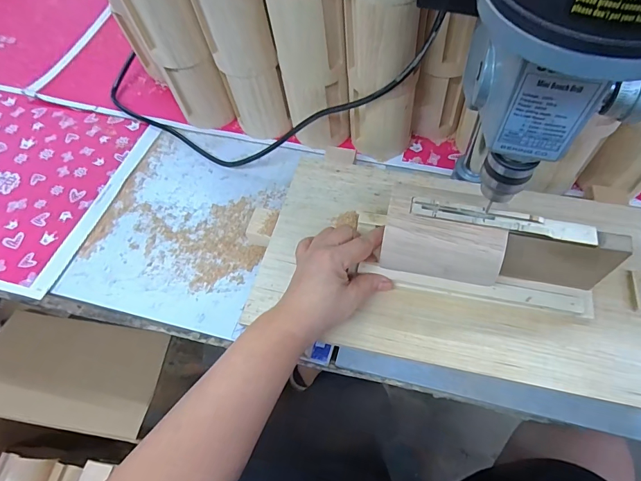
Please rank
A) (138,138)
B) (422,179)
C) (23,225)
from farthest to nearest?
(138,138) → (23,225) → (422,179)

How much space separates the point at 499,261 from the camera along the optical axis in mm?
302

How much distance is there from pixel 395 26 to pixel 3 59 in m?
0.680

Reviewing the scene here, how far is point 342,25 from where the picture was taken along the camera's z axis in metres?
0.388

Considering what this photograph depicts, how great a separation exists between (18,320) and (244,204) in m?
0.342

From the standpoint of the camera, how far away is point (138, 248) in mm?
468

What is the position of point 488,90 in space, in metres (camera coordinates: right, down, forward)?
(0.098, -0.087, 0.216)

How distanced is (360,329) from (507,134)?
8.39 inches

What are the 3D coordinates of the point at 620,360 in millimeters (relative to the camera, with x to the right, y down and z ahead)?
(263, 105, 316)

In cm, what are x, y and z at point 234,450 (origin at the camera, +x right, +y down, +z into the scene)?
(-5.8, 14.6, 27.7)

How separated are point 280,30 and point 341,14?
0.062m

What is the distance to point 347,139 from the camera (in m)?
0.522

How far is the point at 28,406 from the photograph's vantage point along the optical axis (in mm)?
554

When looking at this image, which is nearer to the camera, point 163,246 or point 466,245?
point 466,245

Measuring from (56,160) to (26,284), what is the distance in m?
0.184

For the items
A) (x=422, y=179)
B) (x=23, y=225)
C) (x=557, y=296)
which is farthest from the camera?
(x=23, y=225)

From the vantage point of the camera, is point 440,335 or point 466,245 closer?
point 466,245

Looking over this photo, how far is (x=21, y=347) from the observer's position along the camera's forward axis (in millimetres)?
549

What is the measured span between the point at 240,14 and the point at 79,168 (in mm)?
302

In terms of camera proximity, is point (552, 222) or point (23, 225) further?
point (23, 225)

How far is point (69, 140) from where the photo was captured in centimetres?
57.0

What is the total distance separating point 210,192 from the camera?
501 millimetres

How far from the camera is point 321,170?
18.20 inches
